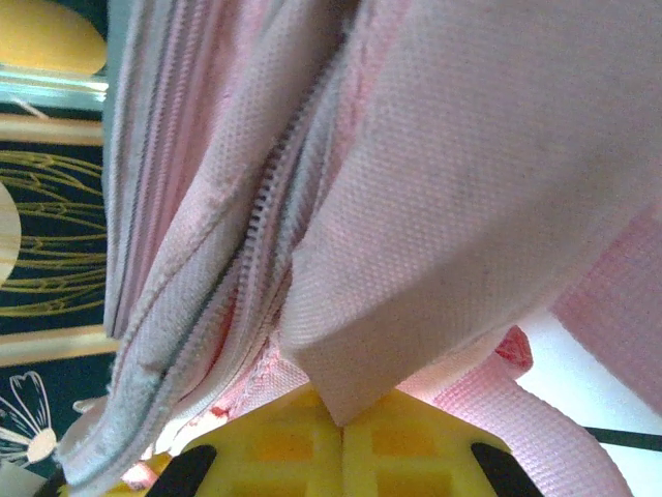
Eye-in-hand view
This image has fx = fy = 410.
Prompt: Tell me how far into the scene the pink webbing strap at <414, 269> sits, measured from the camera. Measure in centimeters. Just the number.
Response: 6.9

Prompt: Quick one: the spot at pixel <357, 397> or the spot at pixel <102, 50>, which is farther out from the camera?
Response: spot at pixel <102, 50>

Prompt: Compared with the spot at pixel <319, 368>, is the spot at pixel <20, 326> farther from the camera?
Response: yep

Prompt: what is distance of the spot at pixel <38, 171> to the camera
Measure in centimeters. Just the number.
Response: 64.8

